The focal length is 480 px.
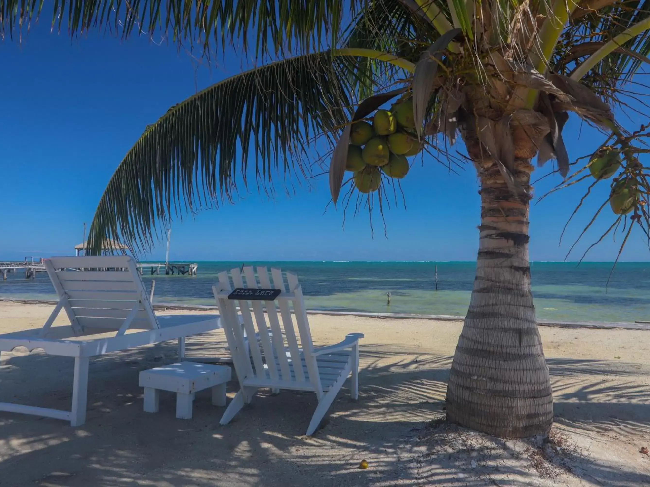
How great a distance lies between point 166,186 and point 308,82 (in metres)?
1.50

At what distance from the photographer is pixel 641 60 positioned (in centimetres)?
243

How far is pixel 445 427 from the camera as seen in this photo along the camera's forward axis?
2.74 m

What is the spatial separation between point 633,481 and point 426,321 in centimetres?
579

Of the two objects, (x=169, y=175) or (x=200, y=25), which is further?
(x=169, y=175)

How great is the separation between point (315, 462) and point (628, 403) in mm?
2529

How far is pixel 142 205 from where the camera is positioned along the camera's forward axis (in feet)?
14.1

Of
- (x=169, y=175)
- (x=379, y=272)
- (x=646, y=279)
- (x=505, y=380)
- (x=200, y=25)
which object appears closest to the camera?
(x=200, y=25)

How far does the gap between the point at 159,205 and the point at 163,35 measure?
2.14 m

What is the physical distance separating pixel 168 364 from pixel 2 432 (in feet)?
5.83

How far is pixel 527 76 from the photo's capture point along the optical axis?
218 centimetres

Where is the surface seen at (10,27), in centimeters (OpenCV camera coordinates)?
(-159, -109, 249)

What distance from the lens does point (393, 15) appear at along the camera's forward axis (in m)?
3.92

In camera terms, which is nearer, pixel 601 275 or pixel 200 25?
pixel 200 25

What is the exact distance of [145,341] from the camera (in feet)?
11.2

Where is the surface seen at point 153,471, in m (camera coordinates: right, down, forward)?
(-0.87, 1.15, 2.47)

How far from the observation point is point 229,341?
3205 mm

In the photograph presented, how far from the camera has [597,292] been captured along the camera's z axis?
1168 inches

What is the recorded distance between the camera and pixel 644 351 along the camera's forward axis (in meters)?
5.46

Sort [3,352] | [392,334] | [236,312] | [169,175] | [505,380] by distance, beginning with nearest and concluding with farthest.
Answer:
[505,380] < [236,312] < [169,175] < [3,352] < [392,334]

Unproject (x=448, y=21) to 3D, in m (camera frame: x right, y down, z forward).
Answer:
(0.67, -1.20, 2.60)

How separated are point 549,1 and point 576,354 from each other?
4.28m

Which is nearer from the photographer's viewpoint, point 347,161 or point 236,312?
point 347,161
